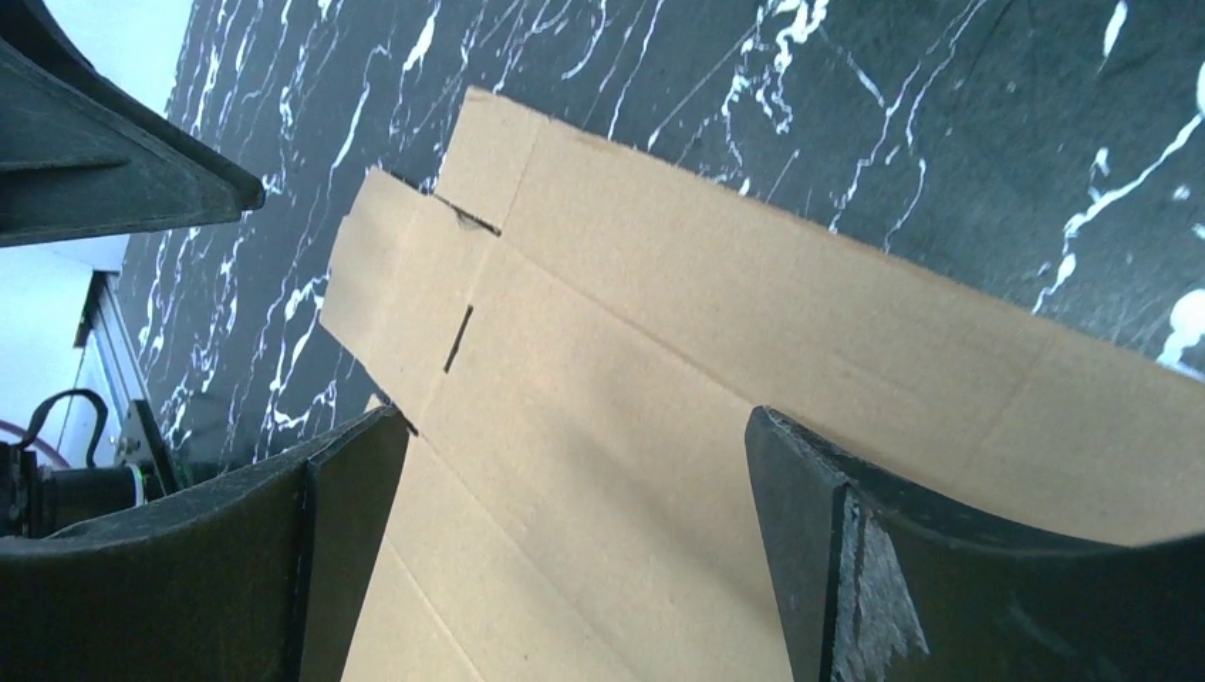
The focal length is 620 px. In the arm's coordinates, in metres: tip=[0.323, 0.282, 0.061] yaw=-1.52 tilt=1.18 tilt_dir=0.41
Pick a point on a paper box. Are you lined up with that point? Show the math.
Paper box: at (682, 327)
Where the gripper would land, going straight down: (672, 425)
Offset right in the picture ≈ 0.005 m
Offset up in the picture ≈ 0.029 m
Picture right, in the arm's axes = (cos(yaw), sin(yaw)) = (cos(-1.52), sin(-1.52)) = (0.051, -0.999)
Picture up, in the arm's axes = (-sin(yaw), cos(yaw)) = (0.999, 0.051)
Move = offset right * picture right + offset up * picture up = 0.005 * (0.051, -0.999) + 0.029 * (0.999, 0.051) = (0.029, -0.004) m
Target = tip + move = (0.323, 0.282) + (0.029, -0.004) = (0.352, 0.278) m
Distance to move = sqrt(0.029^2 + (-0.004)^2) = 0.029 m
Lined up (within 0.02 m)? 0.029 >= 0.02, so no
